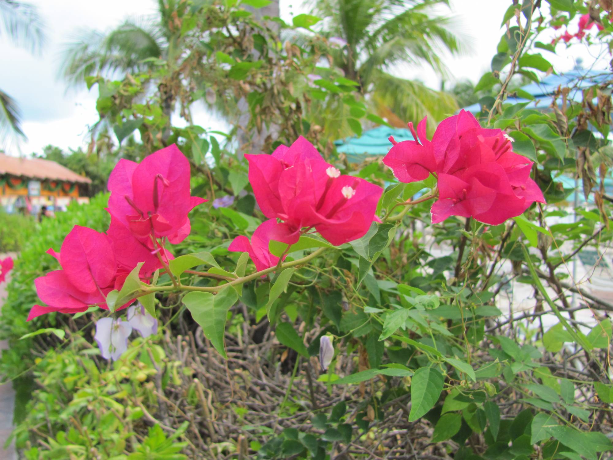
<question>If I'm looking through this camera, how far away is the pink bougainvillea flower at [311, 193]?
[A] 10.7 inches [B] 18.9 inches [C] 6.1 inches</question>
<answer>A</answer>
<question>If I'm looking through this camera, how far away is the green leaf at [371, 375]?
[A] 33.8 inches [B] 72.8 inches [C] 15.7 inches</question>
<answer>C</answer>
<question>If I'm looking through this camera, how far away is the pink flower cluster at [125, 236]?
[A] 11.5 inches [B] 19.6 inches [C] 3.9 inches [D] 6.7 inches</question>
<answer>A</answer>
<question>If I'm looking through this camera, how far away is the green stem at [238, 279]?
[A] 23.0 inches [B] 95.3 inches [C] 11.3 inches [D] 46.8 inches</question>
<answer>C</answer>
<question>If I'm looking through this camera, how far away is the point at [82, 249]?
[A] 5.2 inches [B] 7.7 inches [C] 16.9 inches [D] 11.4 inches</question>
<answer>D</answer>
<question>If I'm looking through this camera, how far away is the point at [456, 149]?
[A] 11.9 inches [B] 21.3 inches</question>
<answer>A</answer>
